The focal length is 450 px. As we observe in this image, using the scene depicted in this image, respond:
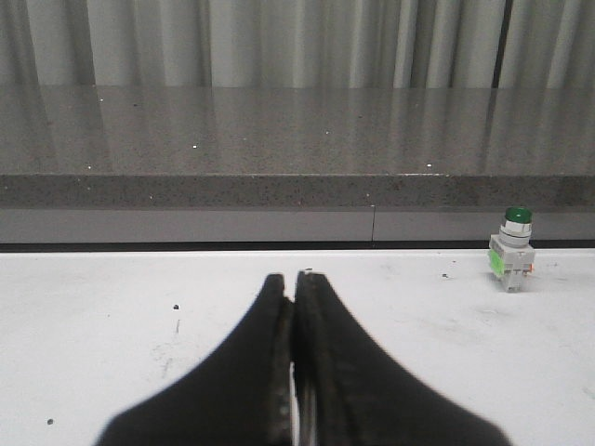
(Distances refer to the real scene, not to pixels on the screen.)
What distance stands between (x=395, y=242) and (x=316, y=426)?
49.4cm

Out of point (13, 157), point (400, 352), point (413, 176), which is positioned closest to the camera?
point (400, 352)

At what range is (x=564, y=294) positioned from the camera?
0.46 meters

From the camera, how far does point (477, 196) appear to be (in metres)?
0.51

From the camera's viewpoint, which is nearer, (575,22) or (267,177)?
(267,177)

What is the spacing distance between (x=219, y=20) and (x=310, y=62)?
8.77 inches

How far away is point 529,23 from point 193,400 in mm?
1203

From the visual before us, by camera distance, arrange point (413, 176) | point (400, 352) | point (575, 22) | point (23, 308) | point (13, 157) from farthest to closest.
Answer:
point (575, 22)
point (13, 157)
point (413, 176)
point (23, 308)
point (400, 352)

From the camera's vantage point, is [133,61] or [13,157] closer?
[13,157]

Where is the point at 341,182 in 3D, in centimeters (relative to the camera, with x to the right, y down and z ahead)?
(4.8, -2.2, 50.3)

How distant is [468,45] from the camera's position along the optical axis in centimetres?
107.6

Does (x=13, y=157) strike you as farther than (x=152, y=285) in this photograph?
Yes

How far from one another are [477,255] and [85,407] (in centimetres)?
42.0

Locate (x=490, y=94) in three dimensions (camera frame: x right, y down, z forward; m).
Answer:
(0.420, -0.236, 1.004)

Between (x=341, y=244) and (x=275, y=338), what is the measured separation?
476mm

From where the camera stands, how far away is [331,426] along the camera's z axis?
6.8 cm

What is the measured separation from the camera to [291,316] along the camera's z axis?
0.355 ft

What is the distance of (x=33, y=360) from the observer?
0.36 m

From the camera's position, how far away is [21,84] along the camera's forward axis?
1.09m

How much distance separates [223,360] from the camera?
0.253 feet

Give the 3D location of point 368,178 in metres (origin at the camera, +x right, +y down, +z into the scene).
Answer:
(0.078, -0.026, 0.501)

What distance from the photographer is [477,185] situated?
0.51 m

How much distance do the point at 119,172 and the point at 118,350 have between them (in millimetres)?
208
